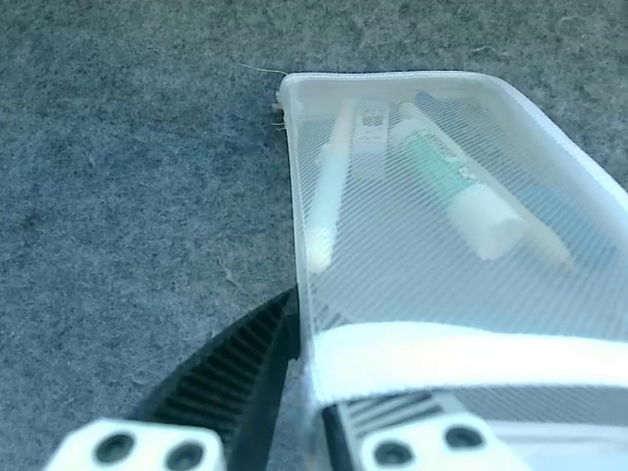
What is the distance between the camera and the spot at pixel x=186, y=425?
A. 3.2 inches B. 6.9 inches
A. 3.2 inches
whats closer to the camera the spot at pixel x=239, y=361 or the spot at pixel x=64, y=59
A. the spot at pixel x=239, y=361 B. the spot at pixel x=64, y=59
A. the spot at pixel x=239, y=361
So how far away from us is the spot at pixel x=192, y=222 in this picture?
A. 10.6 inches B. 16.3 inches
A. 10.6 inches
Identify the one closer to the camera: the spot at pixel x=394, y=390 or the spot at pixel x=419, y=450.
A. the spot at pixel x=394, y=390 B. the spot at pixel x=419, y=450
B. the spot at pixel x=419, y=450
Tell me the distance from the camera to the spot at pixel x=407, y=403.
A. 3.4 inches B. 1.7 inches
A. 3.4 inches
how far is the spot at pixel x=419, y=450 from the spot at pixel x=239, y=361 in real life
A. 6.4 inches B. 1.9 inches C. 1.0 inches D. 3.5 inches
B. 1.9 inches
